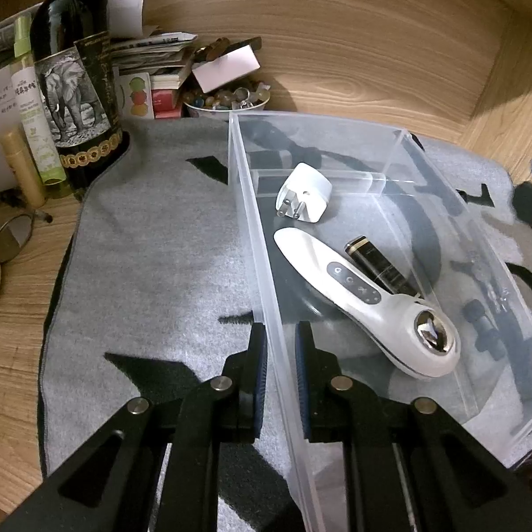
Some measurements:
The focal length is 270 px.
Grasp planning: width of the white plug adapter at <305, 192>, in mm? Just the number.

37

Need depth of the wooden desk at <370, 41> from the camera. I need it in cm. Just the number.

28.5

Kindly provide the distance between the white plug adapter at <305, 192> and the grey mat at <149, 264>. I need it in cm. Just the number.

12.7

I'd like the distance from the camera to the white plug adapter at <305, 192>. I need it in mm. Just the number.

200

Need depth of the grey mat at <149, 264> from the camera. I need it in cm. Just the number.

18.1

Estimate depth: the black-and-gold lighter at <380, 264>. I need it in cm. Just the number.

19.5

